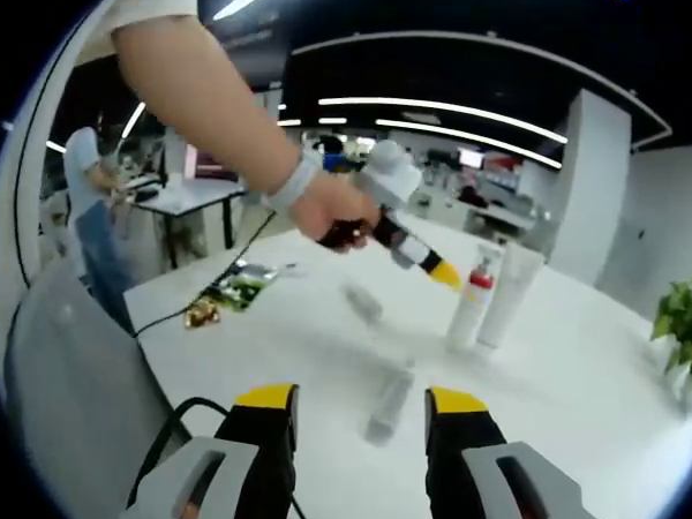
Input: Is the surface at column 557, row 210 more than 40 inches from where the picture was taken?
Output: Yes
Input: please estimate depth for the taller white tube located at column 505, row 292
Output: 10.9 inches
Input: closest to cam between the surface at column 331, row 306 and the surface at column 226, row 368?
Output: The surface at column 226, row 368
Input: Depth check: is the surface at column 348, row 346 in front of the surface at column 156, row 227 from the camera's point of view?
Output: Yes
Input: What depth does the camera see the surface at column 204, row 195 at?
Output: 23.5 inches
